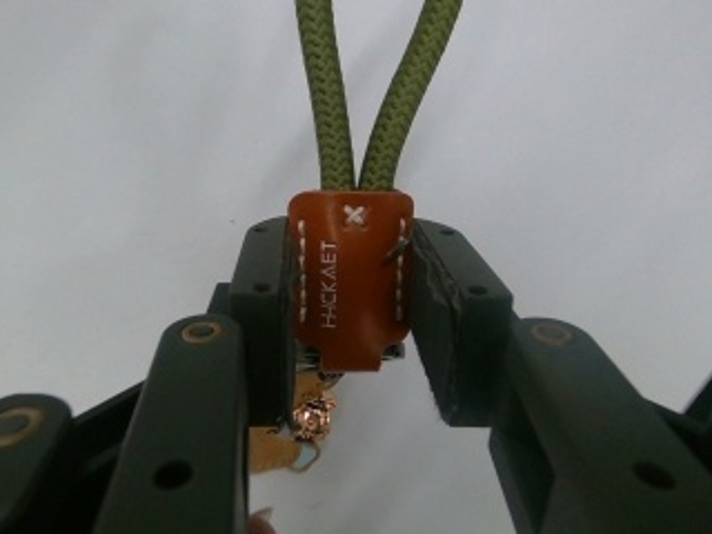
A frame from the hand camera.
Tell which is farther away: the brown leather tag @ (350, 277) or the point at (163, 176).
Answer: the point at (163, 176)
